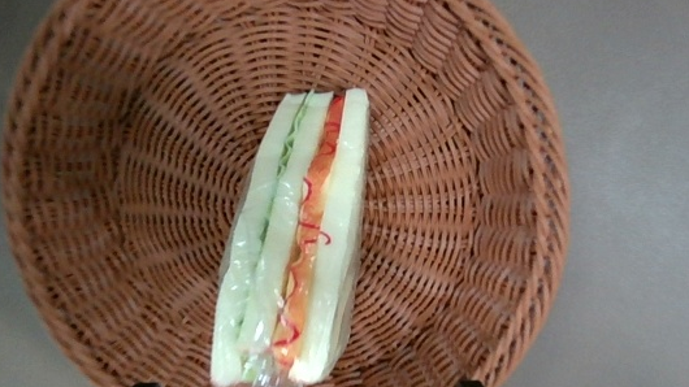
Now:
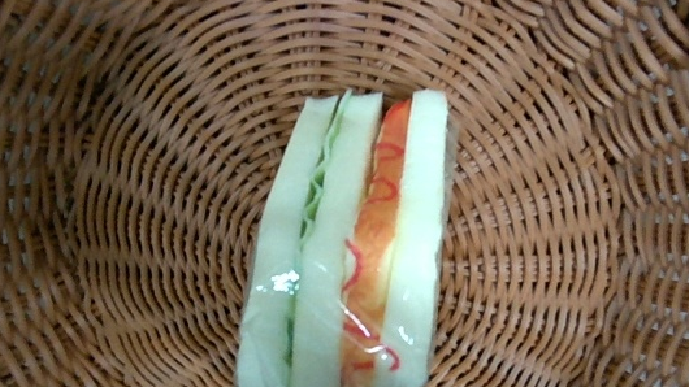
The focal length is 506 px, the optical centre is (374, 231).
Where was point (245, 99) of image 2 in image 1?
[229, 100]
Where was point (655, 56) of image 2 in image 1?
[471, 64]
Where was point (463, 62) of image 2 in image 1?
[367, 71]
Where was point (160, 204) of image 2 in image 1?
[176, 172]
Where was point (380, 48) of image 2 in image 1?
[313, 65]
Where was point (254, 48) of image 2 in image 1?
[234, 67]
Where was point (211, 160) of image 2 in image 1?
[209, 141]
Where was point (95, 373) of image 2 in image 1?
[133, 293]
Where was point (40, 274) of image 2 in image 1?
[97, 223]
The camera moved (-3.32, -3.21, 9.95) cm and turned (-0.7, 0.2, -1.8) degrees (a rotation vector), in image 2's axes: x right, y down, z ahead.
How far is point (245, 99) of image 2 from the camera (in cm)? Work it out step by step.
Match in image 1: (229, 100)
Lens distortion: small
With the camera's turn undone = (229, 100) rotated by (0.7, -0.2, 1.8) degrees = (231, 89)
Disparity in x = 231 - 245 = -14 px
Pixels from centre = 231 - 374 = -143 px
Depth = (focal length × move right - pixels from centre × move ahead) / disparity = (506 × (-3.32) - (-143) × 9.95) / (-14) = (-1679.92 - (-1422.85)) / (-14) = -257.07 / (-14) = 18.4 cm
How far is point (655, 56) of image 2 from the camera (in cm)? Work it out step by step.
Match in image 1: (471, 64)
Lens distortion: small
With the camera's turn undone = (471, 64) rotated by (0.7, -0.2, 1.8) degrees = (475, 60)
Disparity in x = 475 - 655 = -180 px
Pixels from centre = 475 - 374 = 101 px
Depth = (focal length × move right - pixels from centre × move ahead) / disparity = (506 × (-3.32) - 101 × 9.95) / (-180) = (-1679.92 - 1004.95) / (-180) = -2684.87 / (-180) = 14.9 cm
